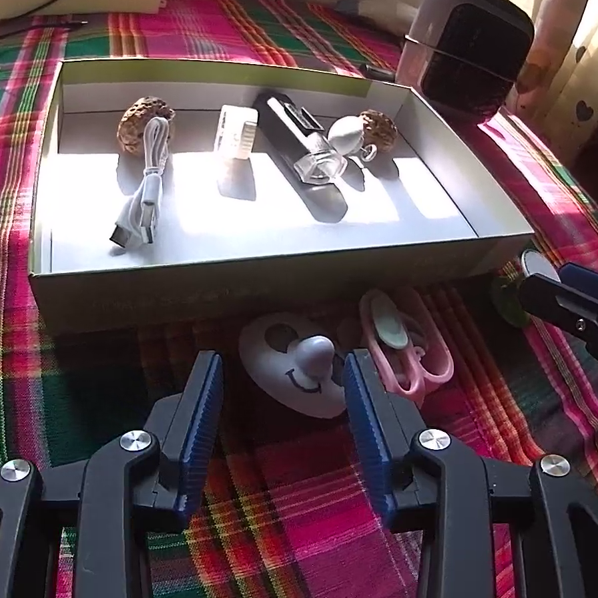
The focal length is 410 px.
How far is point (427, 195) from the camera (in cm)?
25.4
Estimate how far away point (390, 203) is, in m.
0.235
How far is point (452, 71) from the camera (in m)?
0.311
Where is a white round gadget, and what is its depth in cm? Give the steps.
Pixel: (284, 352)
Endpoints: (249, 377), (334, 359)
Span in pixels = √((334 - 249)² + (377 - 359)²) = 87 px
True span ≈ 2.8 cm
Depth = focal length × true span / span in pixels = 410 × 2.8 / 87 = 13.2 cm
